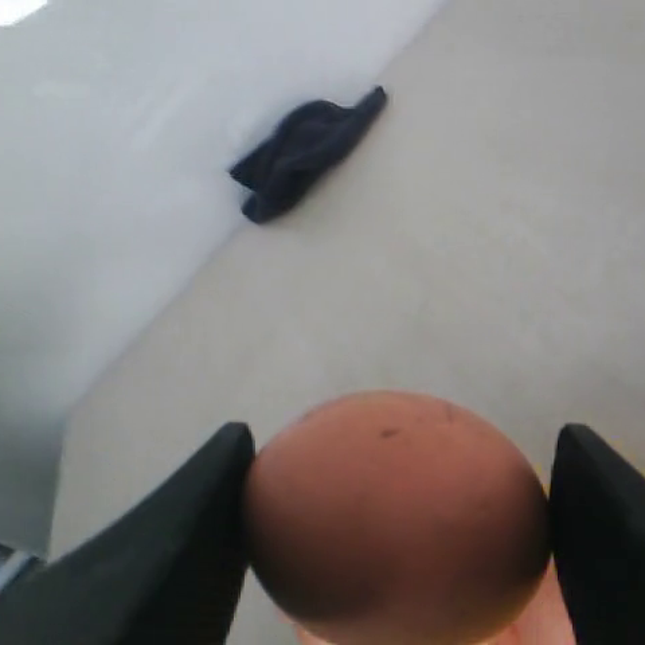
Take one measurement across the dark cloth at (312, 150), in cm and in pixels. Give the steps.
Physical size ≈ 8.1 cm
Opposite edges: (283, 119), (330, 169)
Size in pixels = √((330 - 283)² + (169 - 119)²) = 69 px
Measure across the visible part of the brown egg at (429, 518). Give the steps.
Physical size ≈ 4.7 cm
Opposite edges: (246, 518), (546, 518)
Size in pixels = 546 - 246 = 300 px
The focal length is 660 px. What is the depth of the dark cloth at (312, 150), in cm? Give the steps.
Depth = focal length × physical size / size in pixels = 660 × 8.1 / 69 = 77.5 cm
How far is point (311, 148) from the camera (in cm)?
71.5
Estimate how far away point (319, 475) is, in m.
0.10
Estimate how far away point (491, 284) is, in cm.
39.5
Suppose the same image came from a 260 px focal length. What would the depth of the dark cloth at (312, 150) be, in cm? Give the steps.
Depth = focal length × physical size / size in pixels = 260 × 8.1 / 69 = 30.5 cm
